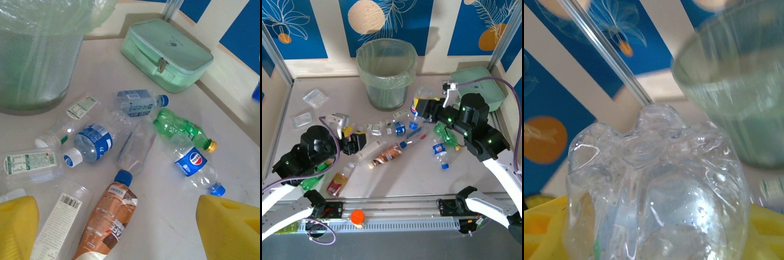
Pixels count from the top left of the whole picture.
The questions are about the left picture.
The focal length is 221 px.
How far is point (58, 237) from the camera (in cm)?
28.6
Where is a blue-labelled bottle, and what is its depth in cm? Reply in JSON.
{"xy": [93, 143], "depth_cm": 39.6}
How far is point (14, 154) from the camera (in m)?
0.336
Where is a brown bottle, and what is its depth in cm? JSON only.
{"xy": [107, 221], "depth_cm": 32.1}
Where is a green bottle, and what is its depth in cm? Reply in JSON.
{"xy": [180, 129], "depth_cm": 51.6}
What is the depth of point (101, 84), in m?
0.606
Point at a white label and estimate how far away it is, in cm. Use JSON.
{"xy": [60, 221], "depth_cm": 29.9}
